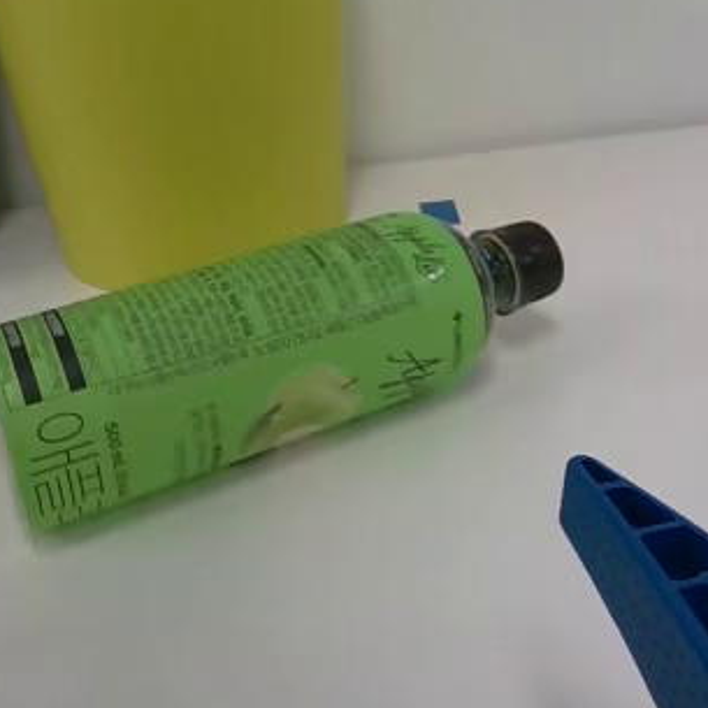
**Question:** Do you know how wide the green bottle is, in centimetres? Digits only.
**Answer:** 6.0

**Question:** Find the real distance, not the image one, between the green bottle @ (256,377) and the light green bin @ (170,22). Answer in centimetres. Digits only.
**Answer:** 18.1

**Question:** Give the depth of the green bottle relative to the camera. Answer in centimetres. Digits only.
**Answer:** 27.3

